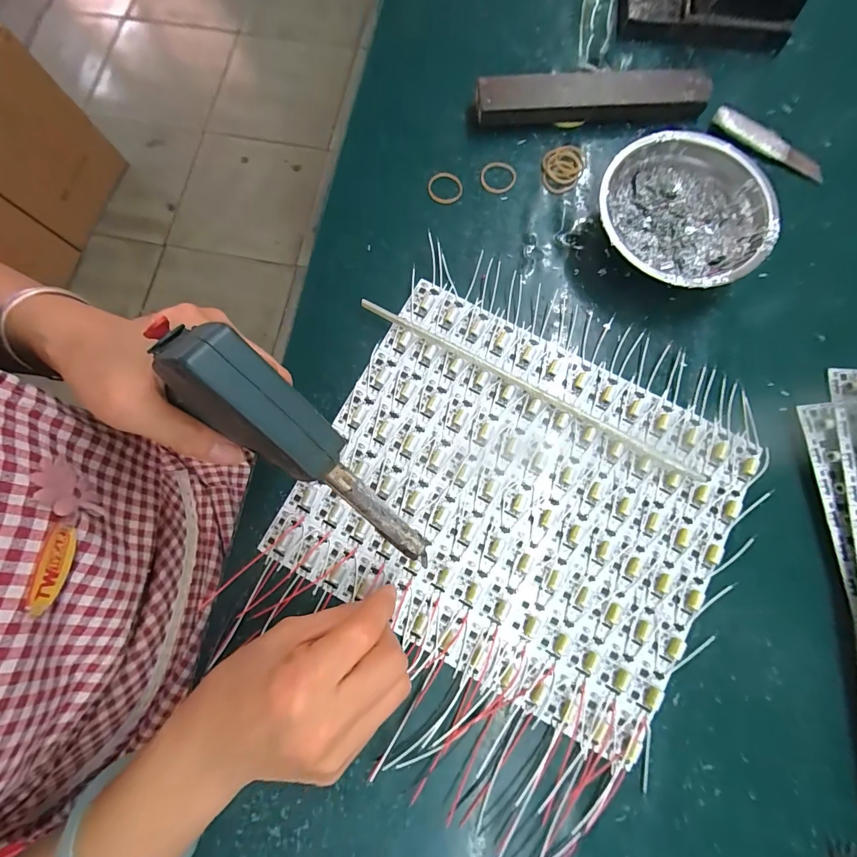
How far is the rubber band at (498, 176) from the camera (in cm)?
33.7
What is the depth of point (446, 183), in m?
0.332
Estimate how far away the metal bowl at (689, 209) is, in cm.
30.3
